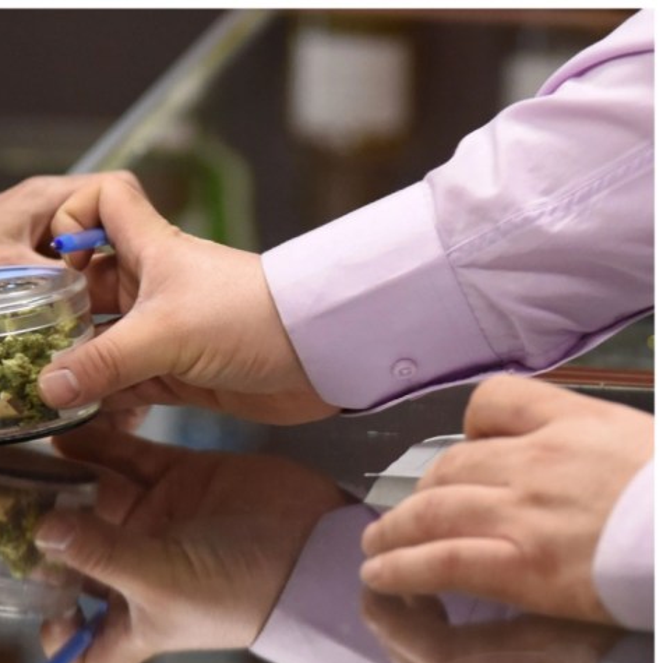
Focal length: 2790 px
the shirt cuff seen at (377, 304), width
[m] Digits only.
0.10
